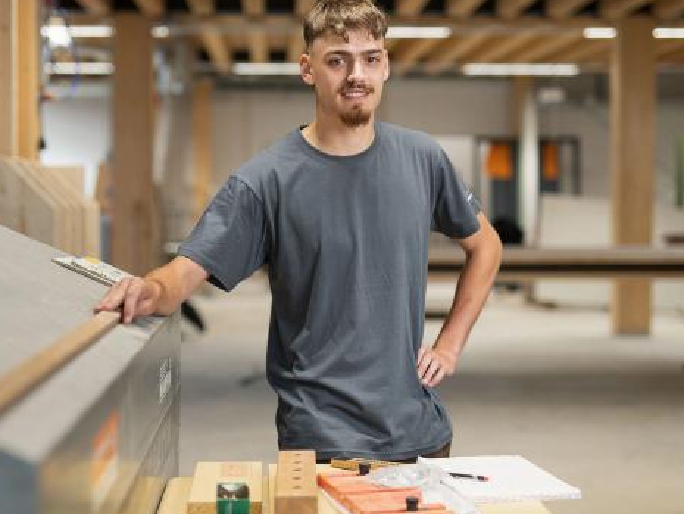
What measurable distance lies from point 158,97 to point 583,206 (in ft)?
18.5

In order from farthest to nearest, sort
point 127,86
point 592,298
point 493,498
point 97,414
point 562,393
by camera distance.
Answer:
point 592,298 > point 127,86 > point 562,393 > point 493,498 > point 97,414

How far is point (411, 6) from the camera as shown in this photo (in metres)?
9.63

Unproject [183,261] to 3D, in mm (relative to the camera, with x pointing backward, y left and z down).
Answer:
(-2145, 316, 9)

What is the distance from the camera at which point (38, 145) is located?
482cm

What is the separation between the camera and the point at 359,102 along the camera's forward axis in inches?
83.4

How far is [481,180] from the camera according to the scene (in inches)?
725

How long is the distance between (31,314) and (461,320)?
1.22 metres

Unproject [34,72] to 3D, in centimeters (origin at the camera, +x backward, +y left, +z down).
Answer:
(-461, 132, -79)

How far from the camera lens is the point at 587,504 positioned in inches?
180

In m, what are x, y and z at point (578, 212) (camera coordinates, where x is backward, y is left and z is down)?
(-14.22, -3.08, -0.58)

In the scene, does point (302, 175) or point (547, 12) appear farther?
point (547, 12)

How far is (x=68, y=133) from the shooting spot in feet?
61.0

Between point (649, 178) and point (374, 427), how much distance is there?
861cm

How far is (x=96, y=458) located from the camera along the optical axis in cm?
117

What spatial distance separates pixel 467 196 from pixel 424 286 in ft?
0.87

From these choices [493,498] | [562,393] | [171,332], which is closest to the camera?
[493,498]

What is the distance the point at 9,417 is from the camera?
0.99 meters

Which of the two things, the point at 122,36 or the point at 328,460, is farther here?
the point at 122,36

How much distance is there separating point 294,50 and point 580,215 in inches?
168

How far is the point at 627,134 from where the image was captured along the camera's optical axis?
1026cm

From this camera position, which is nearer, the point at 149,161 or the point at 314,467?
the point at 314,467

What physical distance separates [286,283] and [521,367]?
21.2ft
